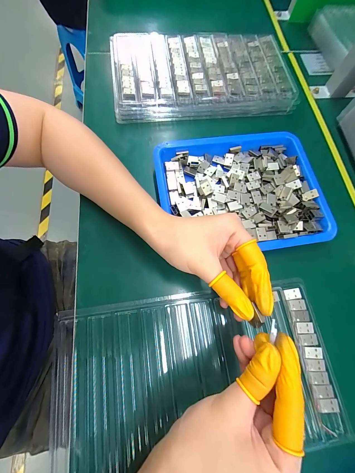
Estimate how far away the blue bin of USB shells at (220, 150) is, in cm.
28.6
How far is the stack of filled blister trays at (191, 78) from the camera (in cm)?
35.6
